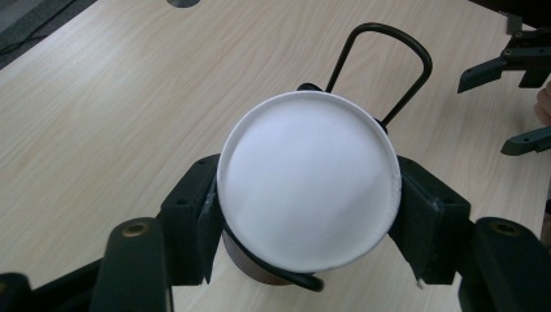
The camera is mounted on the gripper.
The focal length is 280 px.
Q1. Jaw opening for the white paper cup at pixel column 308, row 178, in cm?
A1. 5.3 centimeters

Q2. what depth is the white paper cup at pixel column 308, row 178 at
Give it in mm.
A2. 84 millimeters

